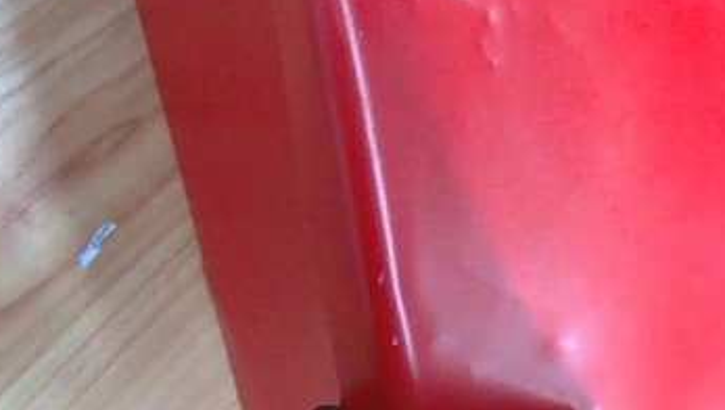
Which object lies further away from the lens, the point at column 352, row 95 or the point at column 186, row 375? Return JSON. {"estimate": "point at column 186, row 375"}
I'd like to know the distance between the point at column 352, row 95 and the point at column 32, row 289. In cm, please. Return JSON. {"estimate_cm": 8.0}
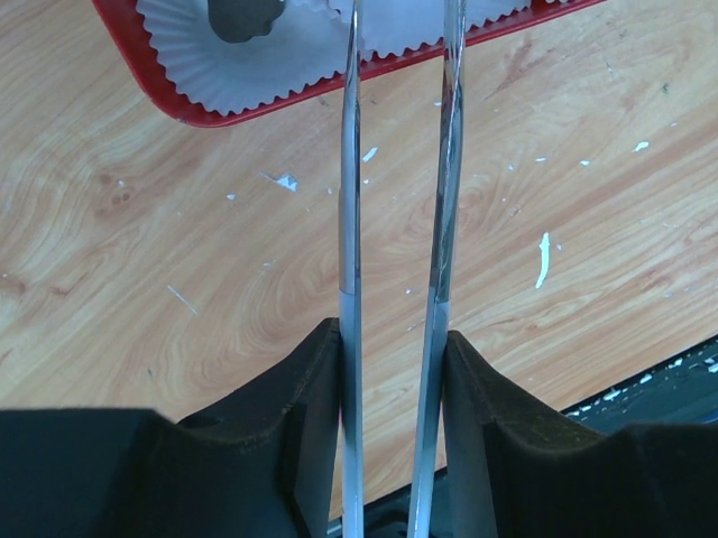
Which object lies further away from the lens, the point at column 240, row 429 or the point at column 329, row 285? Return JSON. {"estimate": "point at column 329, row 285"}
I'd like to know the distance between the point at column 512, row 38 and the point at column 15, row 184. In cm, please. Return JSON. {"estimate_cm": 23.7}
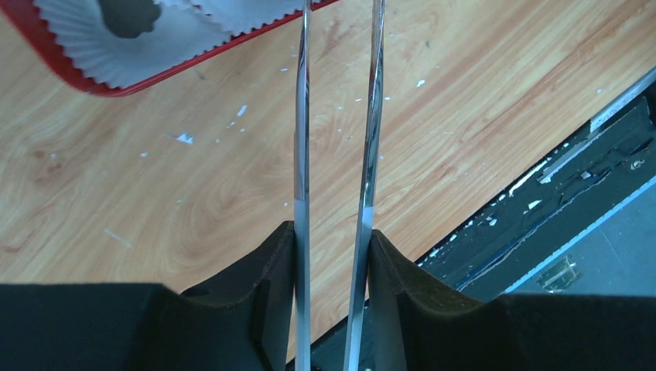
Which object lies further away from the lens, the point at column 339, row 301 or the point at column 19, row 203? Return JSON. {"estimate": "point at column 339, row 301"}
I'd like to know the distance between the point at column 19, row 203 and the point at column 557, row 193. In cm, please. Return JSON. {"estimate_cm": 43.5}
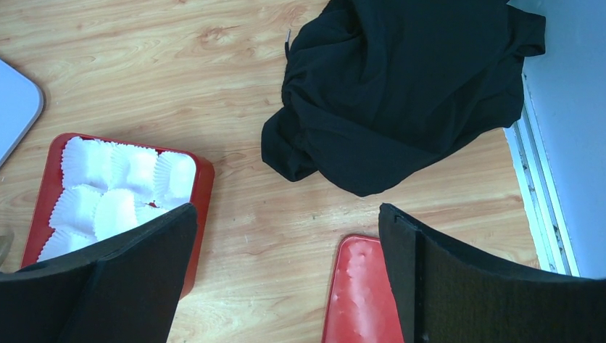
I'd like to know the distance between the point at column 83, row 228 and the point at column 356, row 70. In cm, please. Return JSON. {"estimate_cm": 39.2}
